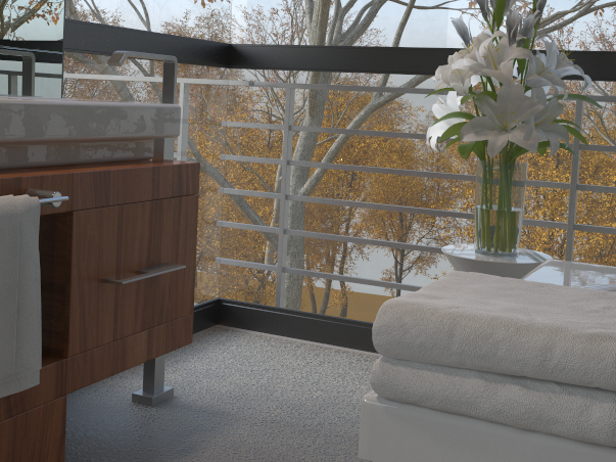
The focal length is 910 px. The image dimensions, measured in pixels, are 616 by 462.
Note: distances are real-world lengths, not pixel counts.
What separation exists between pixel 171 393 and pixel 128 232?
0.74m

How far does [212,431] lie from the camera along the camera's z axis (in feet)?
7.97

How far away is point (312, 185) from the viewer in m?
16.3

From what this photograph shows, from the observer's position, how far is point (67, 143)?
6.67 ft

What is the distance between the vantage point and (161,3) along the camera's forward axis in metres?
5.22

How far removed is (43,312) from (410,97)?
3.57 meters

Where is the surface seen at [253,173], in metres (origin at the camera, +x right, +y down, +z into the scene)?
(-2.49, -2.66, 41.50)

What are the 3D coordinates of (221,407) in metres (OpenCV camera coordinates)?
(-0.25, 0.50, 2.62)

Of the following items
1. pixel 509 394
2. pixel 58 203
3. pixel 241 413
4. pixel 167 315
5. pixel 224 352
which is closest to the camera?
pixel 509 394

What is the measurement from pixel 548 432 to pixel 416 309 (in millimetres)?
210

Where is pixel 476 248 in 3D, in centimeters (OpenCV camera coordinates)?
(48, 5, 261)

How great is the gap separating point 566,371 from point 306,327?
7.68ft

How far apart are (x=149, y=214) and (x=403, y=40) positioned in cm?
348

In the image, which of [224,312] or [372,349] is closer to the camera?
[372,349]

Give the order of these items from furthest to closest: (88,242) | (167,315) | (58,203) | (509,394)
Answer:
(167,315) → (88,242) → (58,203) → (509,394)

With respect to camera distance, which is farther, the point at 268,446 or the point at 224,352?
the point at 224,352

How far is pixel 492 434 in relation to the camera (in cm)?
113

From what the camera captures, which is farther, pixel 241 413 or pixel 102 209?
pixel 241 413

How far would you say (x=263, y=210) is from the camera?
53.0m

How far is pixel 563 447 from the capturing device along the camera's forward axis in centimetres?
110

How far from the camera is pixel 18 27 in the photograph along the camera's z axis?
233 cm

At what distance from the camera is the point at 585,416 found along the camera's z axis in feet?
3.47

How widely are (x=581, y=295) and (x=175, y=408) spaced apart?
1563 millimetres
